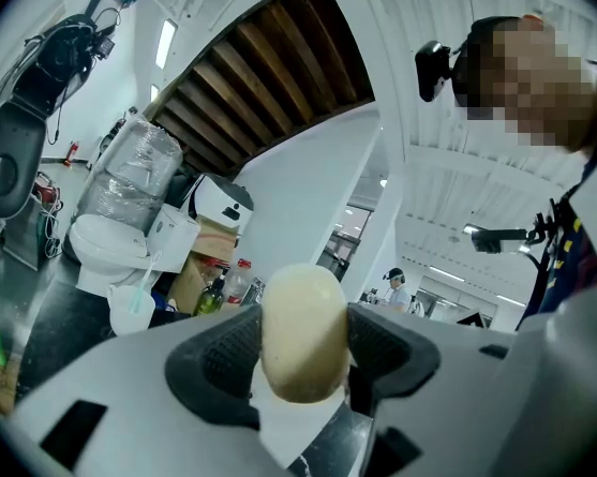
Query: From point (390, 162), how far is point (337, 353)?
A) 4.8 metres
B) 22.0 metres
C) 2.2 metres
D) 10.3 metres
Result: C) 2.2 metres
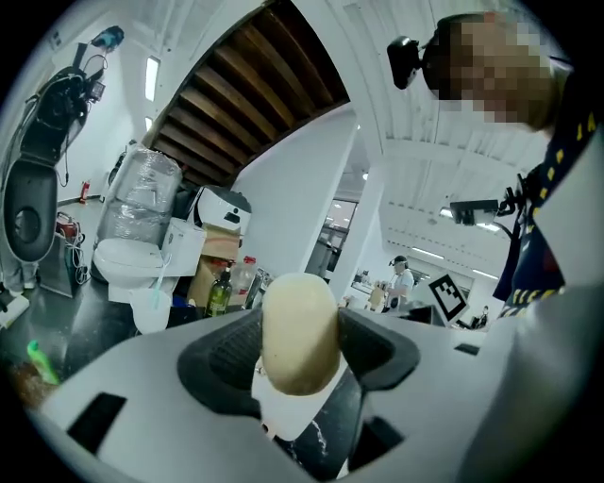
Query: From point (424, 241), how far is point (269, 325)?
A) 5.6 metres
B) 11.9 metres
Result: A) 5.6 metres
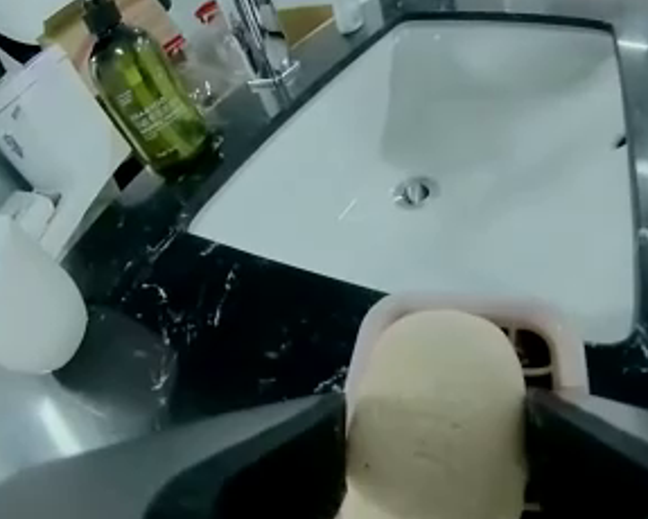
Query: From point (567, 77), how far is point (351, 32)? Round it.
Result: 0.3 metres
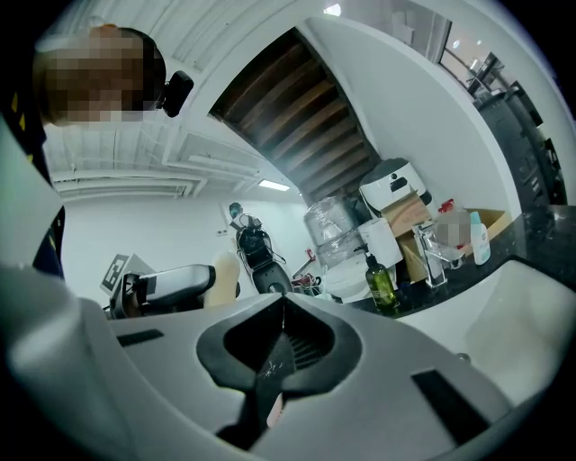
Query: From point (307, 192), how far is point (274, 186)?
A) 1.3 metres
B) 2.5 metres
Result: A) 1.3 metres
